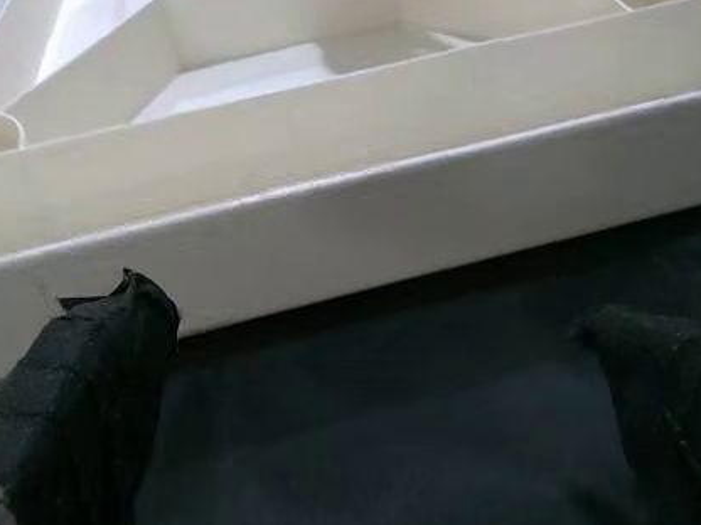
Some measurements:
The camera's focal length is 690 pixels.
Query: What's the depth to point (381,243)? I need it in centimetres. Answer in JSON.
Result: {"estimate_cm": 14.5}
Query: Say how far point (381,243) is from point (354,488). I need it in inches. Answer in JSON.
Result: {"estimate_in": 1.9}
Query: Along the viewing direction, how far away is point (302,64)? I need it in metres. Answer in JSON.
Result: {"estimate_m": 0.246}
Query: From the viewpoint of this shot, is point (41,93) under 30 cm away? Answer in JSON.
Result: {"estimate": true}
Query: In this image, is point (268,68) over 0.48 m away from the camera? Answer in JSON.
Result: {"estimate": false}
